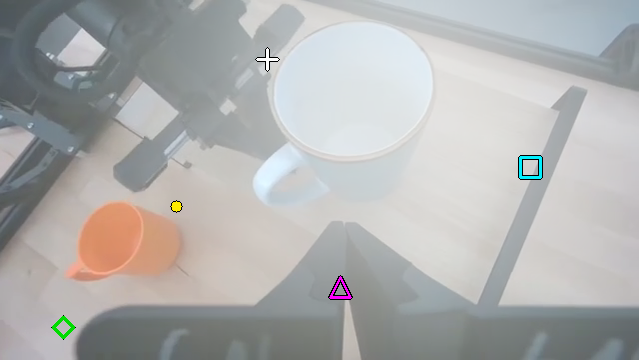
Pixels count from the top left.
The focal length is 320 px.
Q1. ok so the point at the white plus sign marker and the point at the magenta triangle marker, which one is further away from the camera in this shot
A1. point at the white plus sign marker

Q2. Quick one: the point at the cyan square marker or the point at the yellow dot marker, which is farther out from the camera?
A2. point at the yellow dot marker

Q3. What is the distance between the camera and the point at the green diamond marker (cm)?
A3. 44.8

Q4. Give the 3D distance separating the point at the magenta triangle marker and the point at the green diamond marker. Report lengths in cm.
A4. 55.7

